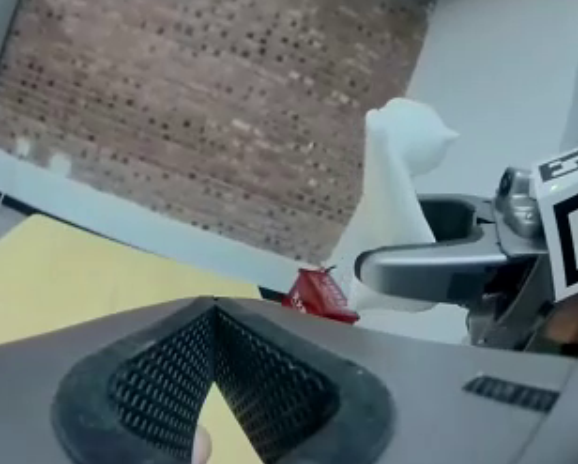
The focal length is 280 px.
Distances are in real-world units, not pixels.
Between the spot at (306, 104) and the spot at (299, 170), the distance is 42 cm.
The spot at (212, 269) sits 194 cm from the camera.
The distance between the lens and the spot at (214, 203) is 173 cm.
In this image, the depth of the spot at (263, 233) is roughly 193 cm.
